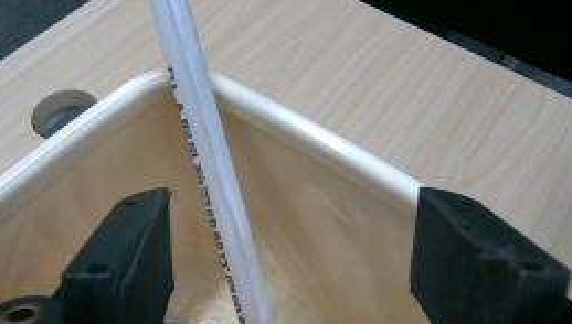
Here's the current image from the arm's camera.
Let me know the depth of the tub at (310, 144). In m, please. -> About 0.164 m.
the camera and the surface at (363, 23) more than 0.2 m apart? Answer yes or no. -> Yes.
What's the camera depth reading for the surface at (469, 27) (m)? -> About 1.035 m.
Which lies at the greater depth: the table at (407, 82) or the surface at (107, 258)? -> The table at (407, 82).
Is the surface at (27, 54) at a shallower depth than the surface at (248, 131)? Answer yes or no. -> No.
